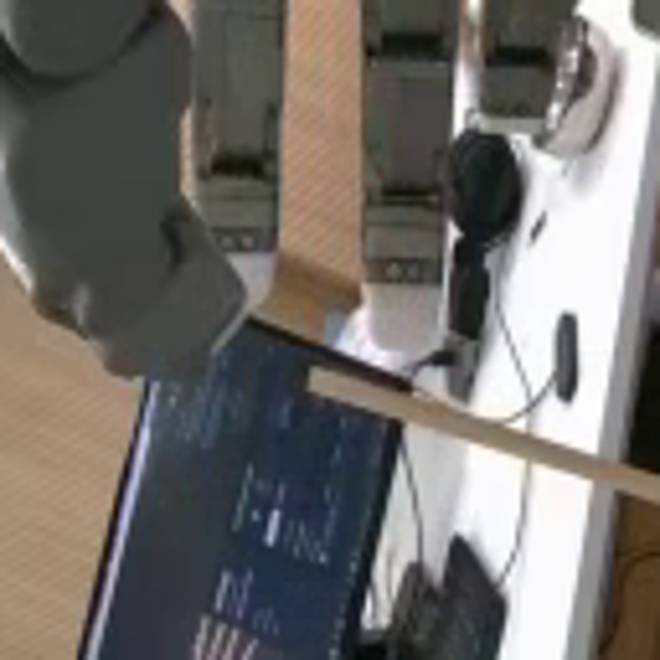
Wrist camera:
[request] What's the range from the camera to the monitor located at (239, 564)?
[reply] 89.2 centimeters.
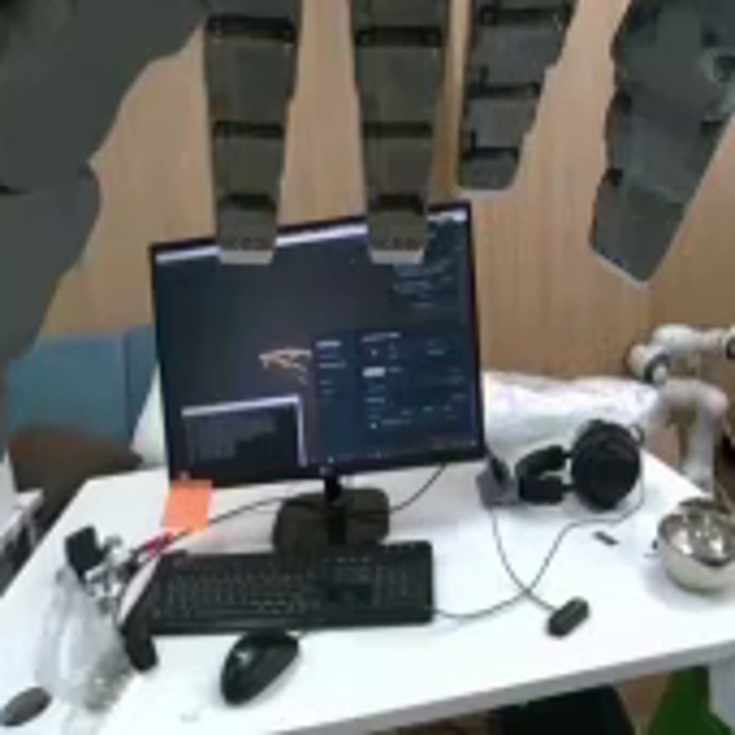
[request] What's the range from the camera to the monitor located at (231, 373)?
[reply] 100.3 centimeters.
